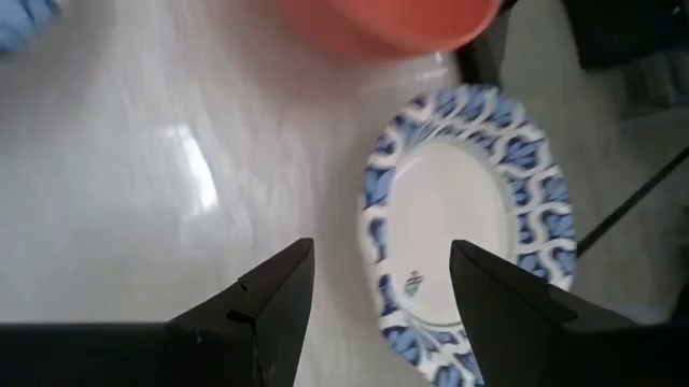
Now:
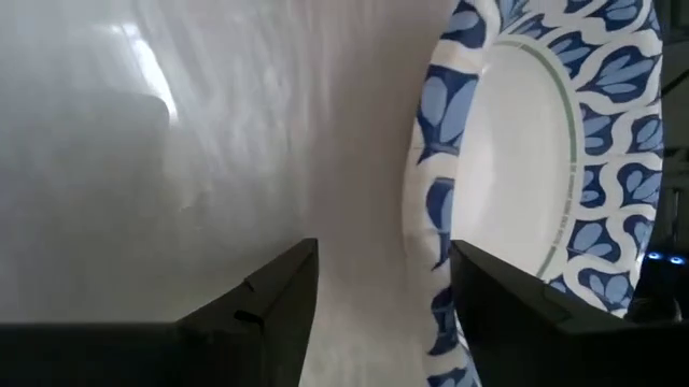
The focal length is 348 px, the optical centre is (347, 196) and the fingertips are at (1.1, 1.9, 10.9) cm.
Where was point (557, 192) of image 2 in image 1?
[499, 236]
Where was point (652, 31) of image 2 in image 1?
[531, 126]
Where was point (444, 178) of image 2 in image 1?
[377, 217]
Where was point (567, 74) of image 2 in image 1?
[485, 155]
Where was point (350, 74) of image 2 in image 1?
[335, 171]
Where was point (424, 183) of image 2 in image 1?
[366, 221]
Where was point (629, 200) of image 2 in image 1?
[551, 236]
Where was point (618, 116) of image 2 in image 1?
[530, 178]
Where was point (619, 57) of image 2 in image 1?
[514, 142]
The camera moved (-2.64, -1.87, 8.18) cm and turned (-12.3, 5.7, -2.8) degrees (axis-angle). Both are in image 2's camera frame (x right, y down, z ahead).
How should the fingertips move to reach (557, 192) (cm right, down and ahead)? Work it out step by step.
In image 1: (499, 236)
Lens distortion: small
Without the rotation = (499, 236) rotated by (12.3, -5.7, 2.8) degrees = (459, 167)
Disparity in x = 459 - 557 = -98 px
Pixels from centre = 459 - 347 = 112 px
Depth = (focal length * move right - pixels from centre * move ahead) / disparity = (348 * (-2.64) - 112 * 8.18) / (-98) = (-918.72 - 916.16) / (-98) = -1834.88 / (-98) = 18.7 cm
Right of the camera ≈ 11.4 cm
Down from the camera ≈ -0.2 cm
From the fingertips = (right, down, depth) - fingertips = (11.4, -0.2, 18.7) - (1.1, 1.9, 10.9) = (10.3, -2.1, 7.8) cm
Is that point where the fingertips would close? no
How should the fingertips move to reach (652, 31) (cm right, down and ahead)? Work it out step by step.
In image 1: (531, 126)
Lens distortion: small
Without the rotation = (531, 126) rotated by (12.3, -5.7, 2.8) degrees = (504, 58)
Disparity in x = 504 - 652 = -148 px
Pixels from centre = 504 - 347 = 157 px
Depth = (focal length * move right - pixels from centre * move ahead) / disparity = (348 * (-2.64) - 157 * 8.18) / (-148) = (-918.72 - 1284.26) / (-148) = -2202.98 / (-148) = 14.9 cm
Right of the camera ≈ 13.2 cm
Down from the camera ≈ -7.2 cm
From the fingertips = (right, down, depth) - fingertips = (13.2, -7.2, 14.9) - (1.1, 1.9, 10.9) = (12.1, -9.1, 4.0) cm
Is that point where the fingertips would close? no
